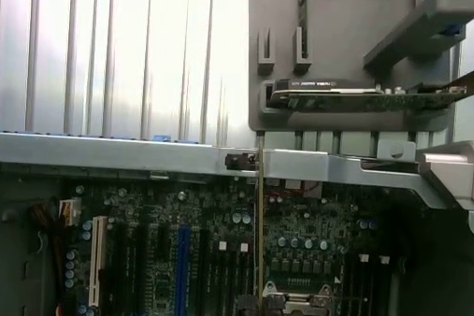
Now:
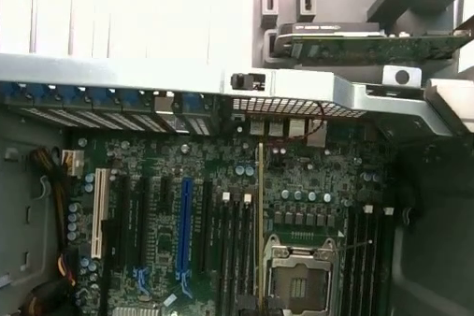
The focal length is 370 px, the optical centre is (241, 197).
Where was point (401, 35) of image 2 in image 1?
[397, 91]
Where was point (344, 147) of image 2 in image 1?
[340, 193]
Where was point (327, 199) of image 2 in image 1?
[324, 247]
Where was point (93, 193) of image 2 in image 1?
[91, 242]
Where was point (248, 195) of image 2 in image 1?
[244, 245]
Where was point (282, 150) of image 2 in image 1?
[279, 199]
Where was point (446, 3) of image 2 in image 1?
[442, 50]
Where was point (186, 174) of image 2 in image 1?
[183, 221]
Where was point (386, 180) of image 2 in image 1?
[382, 227]
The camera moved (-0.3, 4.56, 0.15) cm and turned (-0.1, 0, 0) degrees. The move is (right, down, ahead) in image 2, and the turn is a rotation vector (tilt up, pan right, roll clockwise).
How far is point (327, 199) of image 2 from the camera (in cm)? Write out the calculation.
In image 1: (324, 247)
Lens distortion: small
With the camera's turn undone = (324, 247) rotated by (0.1, 0, 0) degrees = (324, 246)
Shift in y = 246 - 199 = 47 px
Pixels from centre = 246 - 197 = 49 px
Depth = (focal length · move down - pixels from centre · move ahead) / shift = (370 · 4.56 - 49 · 0.15) / 47 = (1687.2 - 7.35) / 47 = 1679.85 / 47 = 35.7 cm
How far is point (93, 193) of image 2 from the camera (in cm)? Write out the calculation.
In image 1: (91, 242)
Lens distortion: small
With the camera's turn undone = (91, 242) rotated by (0.1, 0, 0) degrees = (91, 241)
Shift in y = 241 - 193 = 48 px
Pixels from centre = 241 - 197 = 44 px
Depth = (focal length · move down - pixels from centre · move ahead) / shift = (370 · 4.56 - 44 · 0.15) / 48 = (1687.2 - 6.6) / 48 = 1680.6 / 48 = 35.0 cm
